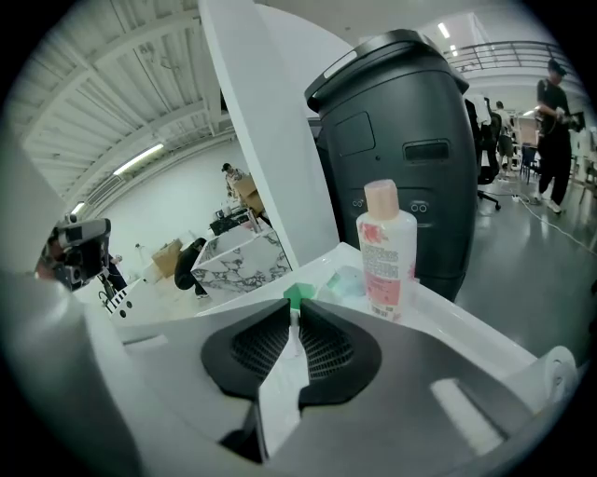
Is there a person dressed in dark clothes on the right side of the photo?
Yes, there is.
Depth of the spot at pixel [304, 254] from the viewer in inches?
23.8 in
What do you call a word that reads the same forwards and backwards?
A word that reads the same both ways is called a palindrome.
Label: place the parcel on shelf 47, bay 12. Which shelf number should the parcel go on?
The parcel should go on shelf 47.
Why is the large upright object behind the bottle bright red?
It isn't red; it's dark grey or black.
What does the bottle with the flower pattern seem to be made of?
Plastic.
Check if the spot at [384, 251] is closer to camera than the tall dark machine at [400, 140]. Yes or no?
yes
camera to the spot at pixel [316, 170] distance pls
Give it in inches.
20.9 in
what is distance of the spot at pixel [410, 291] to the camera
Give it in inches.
5.6 in
